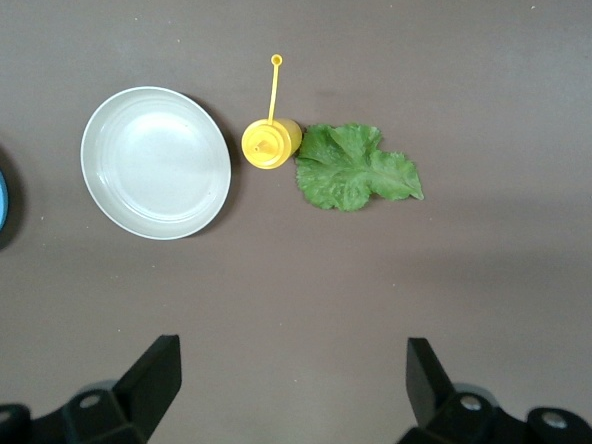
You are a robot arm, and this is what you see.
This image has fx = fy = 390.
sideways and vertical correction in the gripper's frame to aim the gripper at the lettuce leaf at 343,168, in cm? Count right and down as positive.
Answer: 4.1, -6.8
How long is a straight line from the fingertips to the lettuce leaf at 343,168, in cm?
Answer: 35.3
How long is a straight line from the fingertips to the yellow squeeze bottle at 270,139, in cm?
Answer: 22.8
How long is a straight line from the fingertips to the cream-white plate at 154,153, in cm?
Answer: 42.8
